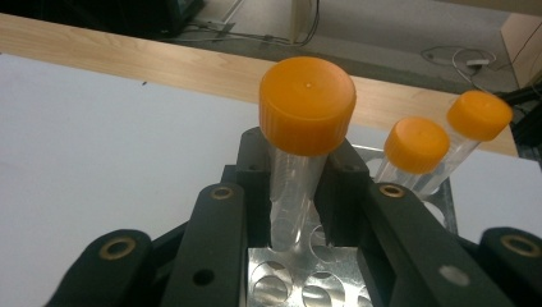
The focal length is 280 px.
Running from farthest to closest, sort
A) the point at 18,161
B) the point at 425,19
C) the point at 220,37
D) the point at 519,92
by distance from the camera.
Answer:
the point at 425,19
the point at 220,37
the point at 519,92
the point at 18,161

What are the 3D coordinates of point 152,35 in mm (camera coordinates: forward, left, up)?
(1439, 614, 616)

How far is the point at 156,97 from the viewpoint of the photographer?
11.71 inches

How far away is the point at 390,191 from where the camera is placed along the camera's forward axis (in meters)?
0.074

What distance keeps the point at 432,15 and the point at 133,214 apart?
215.4 centimetres

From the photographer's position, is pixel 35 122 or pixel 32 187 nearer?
pixel 32 187

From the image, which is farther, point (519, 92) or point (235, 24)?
point (235, 24)

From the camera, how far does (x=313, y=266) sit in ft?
0.421

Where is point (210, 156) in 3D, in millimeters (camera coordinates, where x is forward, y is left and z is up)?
(253, 55, -3)

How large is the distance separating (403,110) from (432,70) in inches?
54.14

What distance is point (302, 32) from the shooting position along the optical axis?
1.561 m

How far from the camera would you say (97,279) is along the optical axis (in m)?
0.049

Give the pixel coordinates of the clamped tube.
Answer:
(294,192)

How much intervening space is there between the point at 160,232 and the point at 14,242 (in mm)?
107

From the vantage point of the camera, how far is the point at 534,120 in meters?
1.084

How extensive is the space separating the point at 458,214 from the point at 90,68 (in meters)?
0.441

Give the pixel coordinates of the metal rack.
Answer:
[301,282]

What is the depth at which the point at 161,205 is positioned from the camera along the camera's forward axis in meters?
0.224

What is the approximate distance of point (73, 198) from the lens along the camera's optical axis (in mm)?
227
